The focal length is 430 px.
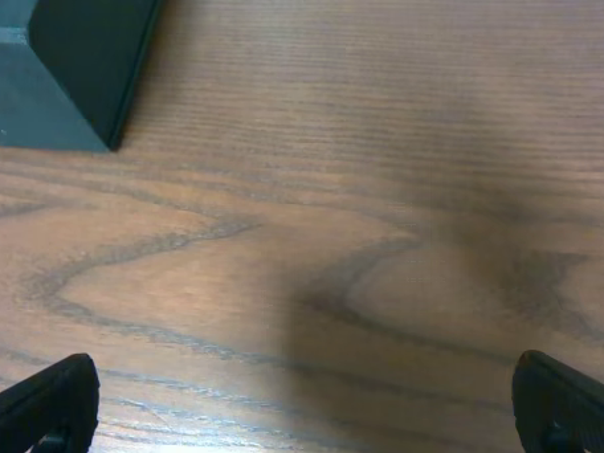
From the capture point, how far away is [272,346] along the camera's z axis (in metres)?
0.196

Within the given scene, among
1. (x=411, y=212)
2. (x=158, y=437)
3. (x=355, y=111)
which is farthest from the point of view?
(x=355, y=111)

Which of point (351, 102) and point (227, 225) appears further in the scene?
point (351, 102)

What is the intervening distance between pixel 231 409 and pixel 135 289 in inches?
2.92

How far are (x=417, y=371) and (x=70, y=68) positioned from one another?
208mm

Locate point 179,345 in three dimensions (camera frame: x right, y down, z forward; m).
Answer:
(-0.057, 0.055, 0.198)

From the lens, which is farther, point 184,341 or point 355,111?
point 355,111

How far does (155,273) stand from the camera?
0.212 m

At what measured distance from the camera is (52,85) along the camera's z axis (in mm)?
188

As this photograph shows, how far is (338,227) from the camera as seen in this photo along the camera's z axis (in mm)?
217

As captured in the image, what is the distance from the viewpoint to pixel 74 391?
0.087m

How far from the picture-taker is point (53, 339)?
0.202 meters

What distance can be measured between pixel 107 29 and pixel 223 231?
12.2cm

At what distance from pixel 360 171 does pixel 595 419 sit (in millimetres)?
172

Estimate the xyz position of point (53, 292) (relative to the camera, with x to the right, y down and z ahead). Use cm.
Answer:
(-12.3, 3.2, 21.1)

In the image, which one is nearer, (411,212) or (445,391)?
(445,391)

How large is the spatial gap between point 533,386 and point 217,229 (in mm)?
163

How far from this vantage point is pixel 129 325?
0.666 feet

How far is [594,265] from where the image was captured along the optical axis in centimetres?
20.3

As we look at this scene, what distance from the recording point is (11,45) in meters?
0.167

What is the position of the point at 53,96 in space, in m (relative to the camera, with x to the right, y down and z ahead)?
(-0.114, -0.060, 0.195)

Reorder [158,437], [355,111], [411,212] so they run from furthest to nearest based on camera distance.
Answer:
[355,111]
[411,212]
[158,437]

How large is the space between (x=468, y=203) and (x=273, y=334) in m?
0.117
